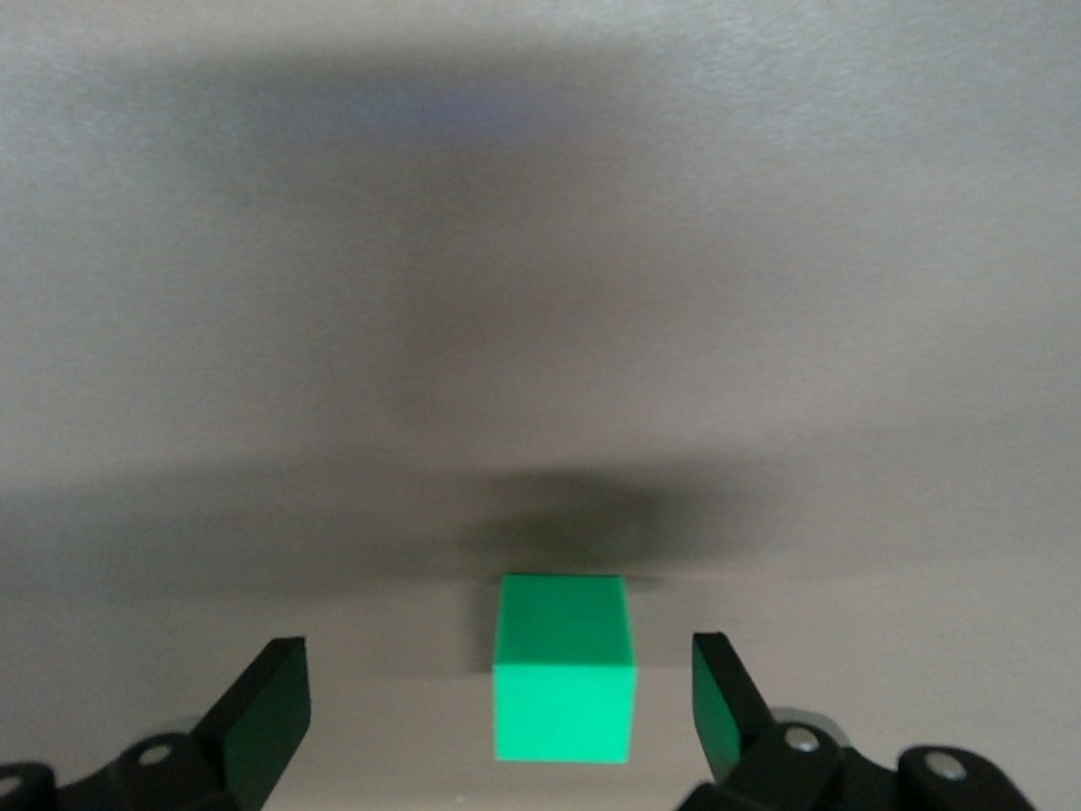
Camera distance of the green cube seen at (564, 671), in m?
0.159
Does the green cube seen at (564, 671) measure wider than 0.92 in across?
Yes
